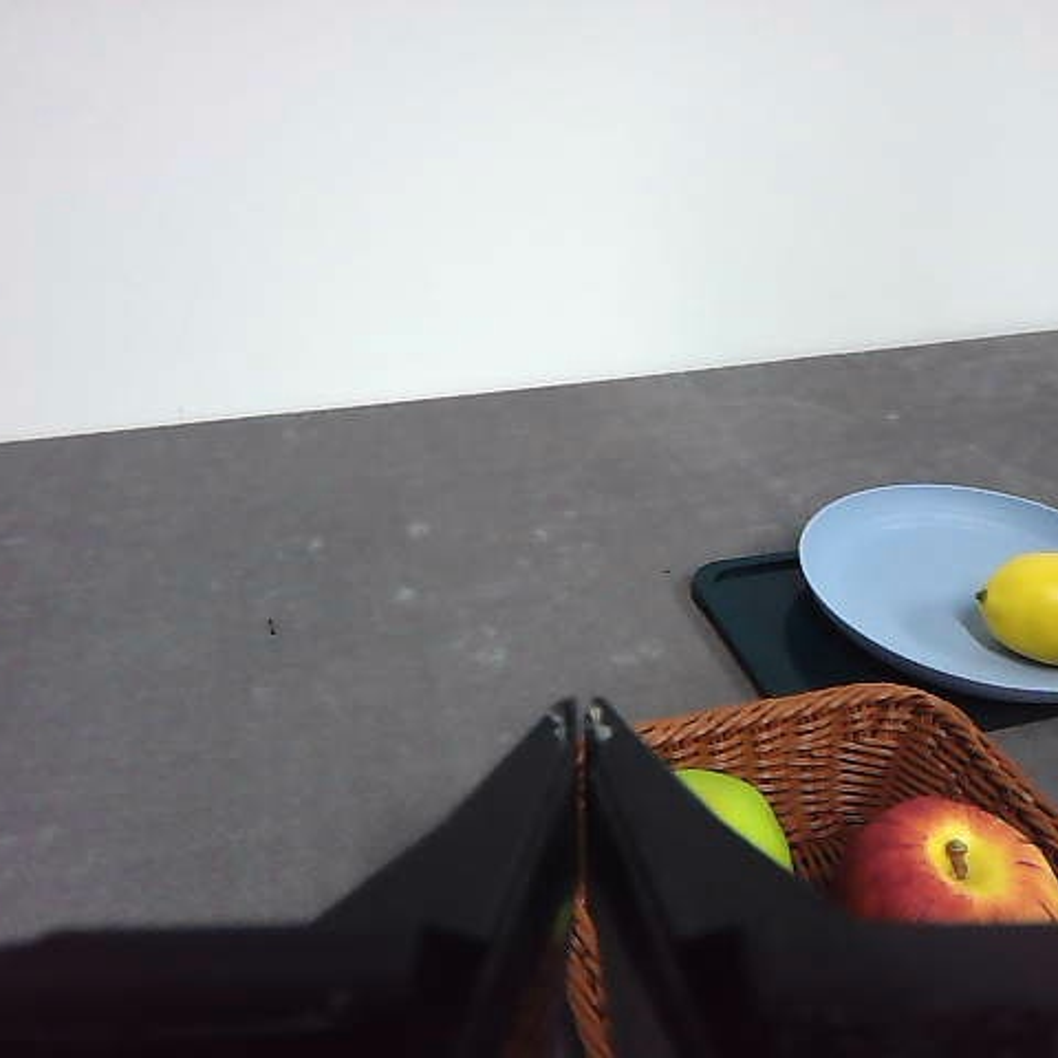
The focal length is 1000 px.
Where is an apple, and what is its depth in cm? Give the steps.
Position in the image: (933, 858)
Edge pixels: (843, 859), (1045, 859)
Span in the image = 1045 - 843 = 202 px
Physical span: about 6.8 cm
Distance from the camera = focal length * physical span / span in the image = 1000 * 6.8 / 202 = 33.7 cm
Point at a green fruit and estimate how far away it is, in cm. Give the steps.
Position in the image: (728, 794)
Edge pixels: (703, 769), (790, 856)
Span in the image = sqrt((790 - 703)^2 + (856 - 769)^2) = 123 px
Physical span: about 4.4 cm
Distance from the camera = focal length * physical span / span in the image = 1000 * 4.4 / 123 = 35.8 cm
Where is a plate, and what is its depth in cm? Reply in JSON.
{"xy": [895, 556], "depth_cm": 63.1}
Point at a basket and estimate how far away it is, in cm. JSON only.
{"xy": [836, 754], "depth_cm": 43.8}
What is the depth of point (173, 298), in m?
0.742
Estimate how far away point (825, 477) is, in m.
0.735
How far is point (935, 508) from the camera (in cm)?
65.8
